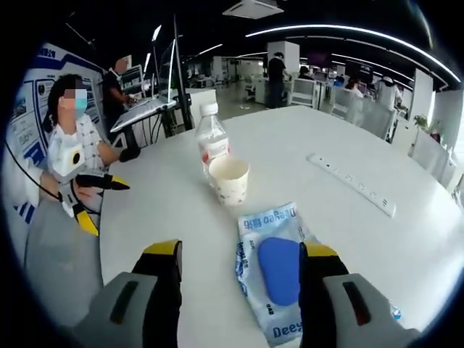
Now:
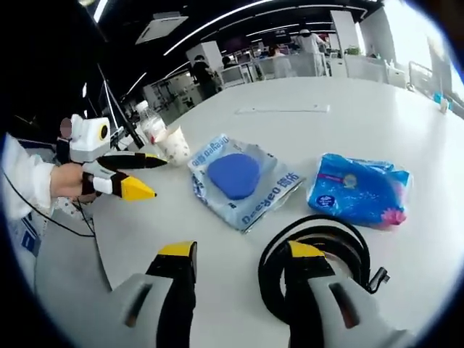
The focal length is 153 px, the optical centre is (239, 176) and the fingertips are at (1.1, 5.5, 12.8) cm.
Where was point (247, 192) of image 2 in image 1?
[289, 302]
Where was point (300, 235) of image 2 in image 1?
out of view
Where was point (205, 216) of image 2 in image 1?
[239, 308]
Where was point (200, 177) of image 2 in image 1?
[248, 251]
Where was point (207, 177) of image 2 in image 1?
[256, 256]
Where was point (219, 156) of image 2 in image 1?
[277, 233]
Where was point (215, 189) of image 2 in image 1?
[260, 278]
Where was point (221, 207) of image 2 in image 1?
[259, 308]
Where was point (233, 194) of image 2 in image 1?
[276, 300]
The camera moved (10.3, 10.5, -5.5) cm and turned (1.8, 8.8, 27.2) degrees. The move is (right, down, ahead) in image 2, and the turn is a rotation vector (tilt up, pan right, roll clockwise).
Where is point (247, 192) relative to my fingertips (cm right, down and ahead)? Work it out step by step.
Same point in image 1: (289, 302)
Lens distortion: too large to triangulate
Estimated depth ≈ 20.2 cm
Right of the camera = (x - centre x) × depth / focal length = (247 - 239) × 20.2 / 153 = 1.1 cm
Down from the camera = (y - centre y) × depth / focal length = (192 - 176) × 20.2 / 153 = 2.1 cm
Offset = (right, down, depth) - fingertips = (1.1, 2.1, 20.2) - (1.1, 5.5, 12.8) = (0.0, -3.4, 7.4) cm
Is that point where the fingertips would close? no
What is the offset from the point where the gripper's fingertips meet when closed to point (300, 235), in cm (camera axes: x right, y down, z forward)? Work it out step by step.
Same point in image 1: out of view, so can't triangulate
Estimated depth ≈ 14.0 cm
Right of the camera ≈ 6.3 cm
Down from the camera ≈ 6.0 cm
Offset = (right, down, depth) - fingertips = (6.3, 6.0, 14.0) - (1.1, 5.5, 12.8) = (5.2, 0.5, 1.2) cm
Is that point where the fingertips would close? no
